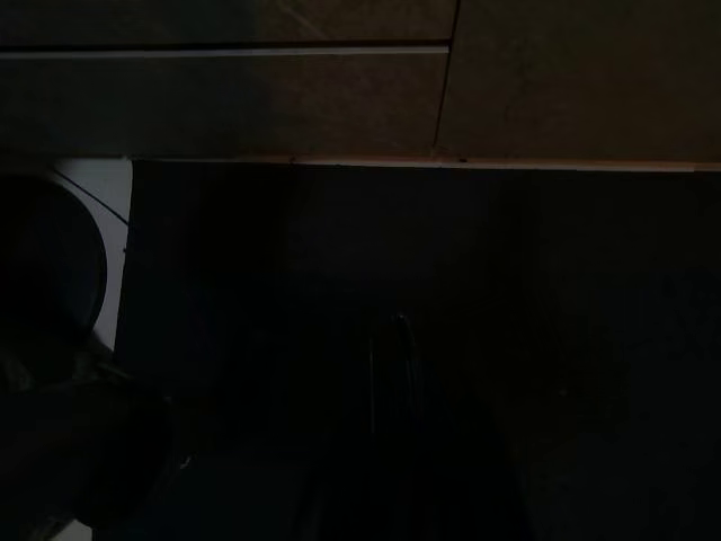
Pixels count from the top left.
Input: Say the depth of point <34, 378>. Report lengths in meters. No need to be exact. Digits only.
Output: 0.52
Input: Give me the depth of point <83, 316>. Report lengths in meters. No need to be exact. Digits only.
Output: 0.66
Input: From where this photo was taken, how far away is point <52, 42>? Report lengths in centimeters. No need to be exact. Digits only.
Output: 35
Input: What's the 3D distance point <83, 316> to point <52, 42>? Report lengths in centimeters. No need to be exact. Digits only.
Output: 43
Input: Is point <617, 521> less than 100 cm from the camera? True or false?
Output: true
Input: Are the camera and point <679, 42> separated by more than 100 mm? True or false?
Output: true
